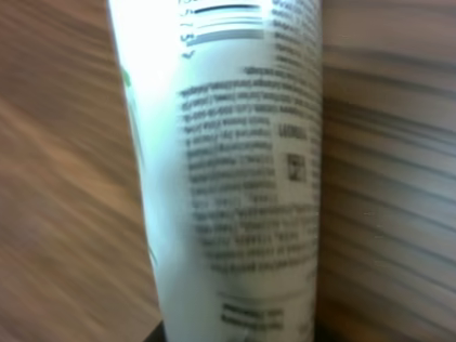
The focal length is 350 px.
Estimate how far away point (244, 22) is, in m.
0.07
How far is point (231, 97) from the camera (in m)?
0.07
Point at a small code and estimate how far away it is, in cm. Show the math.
Location: (226, 21)
Opposite edges: (194, 24), (261, 17)
Apparent size = sqrt((261 - 194)**2 + (24 - 17)**2) = 67 px
True size ~ 1.3 cm
Depth = focal length * true size / apparent size = 350 * 1.3 / 67 = 6.8 cm
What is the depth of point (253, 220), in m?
0.07
